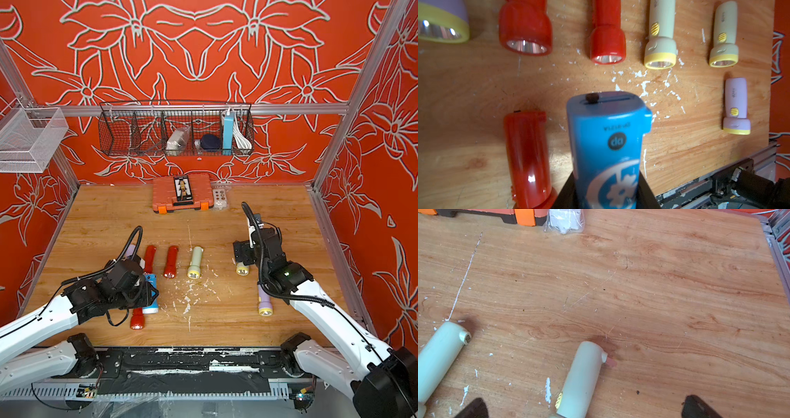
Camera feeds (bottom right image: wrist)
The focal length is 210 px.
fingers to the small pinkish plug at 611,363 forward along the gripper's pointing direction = 14.4 centimetres
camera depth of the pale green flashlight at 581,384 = 24.3 centimetres
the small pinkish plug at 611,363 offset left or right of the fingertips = right: 3.3 centimetres
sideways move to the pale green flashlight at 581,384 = left: 0.7 centimetres
